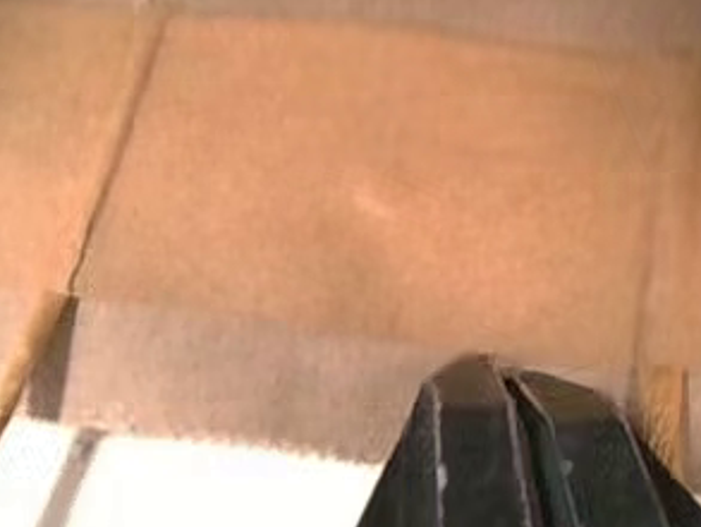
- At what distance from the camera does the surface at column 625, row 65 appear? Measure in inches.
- 5.0 inches.
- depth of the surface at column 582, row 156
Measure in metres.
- 0.120 metres.
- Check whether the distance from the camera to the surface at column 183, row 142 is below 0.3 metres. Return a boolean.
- True
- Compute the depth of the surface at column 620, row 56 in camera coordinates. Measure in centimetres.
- 12.8 centimetres.
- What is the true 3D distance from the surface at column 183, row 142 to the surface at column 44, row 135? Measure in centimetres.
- 2.2 centimetres.
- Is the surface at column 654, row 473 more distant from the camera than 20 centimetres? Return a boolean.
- False
